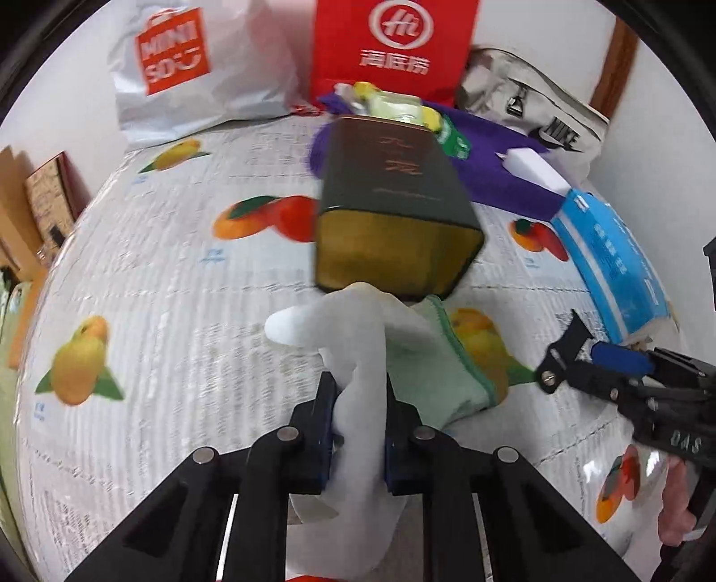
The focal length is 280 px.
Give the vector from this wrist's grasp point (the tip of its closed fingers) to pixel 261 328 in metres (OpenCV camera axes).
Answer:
(-0.048, -0.026, 0.008)

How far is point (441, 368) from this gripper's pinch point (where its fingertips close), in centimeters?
4.5

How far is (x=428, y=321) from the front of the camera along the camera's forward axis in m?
0.149

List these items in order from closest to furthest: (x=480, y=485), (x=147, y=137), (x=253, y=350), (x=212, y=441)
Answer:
(x=480, y=485)
(x=212, y=441)
(x=253, y=350)
(x=147, y=137)

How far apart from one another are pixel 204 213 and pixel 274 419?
16.0cm

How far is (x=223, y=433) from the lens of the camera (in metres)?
0.108

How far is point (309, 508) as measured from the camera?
8.3 centimetres

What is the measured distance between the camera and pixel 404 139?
14.6 cm

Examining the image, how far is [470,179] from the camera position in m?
0.209

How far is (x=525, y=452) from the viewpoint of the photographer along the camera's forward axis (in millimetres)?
115

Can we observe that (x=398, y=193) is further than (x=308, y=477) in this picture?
Yes

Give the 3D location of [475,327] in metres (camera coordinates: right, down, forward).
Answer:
(0.074, 0.010, 0.156)

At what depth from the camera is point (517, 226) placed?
0.729 feet

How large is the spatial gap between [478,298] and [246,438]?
158mm

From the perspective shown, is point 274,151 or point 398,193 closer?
point 398,193

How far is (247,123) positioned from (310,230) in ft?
0.764

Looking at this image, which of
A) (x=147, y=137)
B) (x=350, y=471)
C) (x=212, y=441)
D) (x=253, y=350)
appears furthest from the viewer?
(x=147, y=137)

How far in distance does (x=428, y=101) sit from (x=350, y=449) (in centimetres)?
43.1

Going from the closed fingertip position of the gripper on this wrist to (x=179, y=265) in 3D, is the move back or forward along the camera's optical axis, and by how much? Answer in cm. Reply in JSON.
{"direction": "forward", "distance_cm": 2.2}

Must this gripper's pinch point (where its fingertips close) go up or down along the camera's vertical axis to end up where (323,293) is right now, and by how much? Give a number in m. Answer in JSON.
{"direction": "up", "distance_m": 0.045}

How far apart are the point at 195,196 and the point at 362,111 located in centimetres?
20.5

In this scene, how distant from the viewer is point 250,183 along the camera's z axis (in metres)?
0.202

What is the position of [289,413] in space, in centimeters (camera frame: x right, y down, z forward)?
(-3.0, 4.7, 11.8)

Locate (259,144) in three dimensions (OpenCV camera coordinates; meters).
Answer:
(-0.100, -0.177, 0.242)

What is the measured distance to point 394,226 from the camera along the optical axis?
4.37 inches

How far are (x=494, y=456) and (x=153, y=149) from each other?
0.421 meters

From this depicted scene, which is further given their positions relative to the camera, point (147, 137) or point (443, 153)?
point (147, 137)
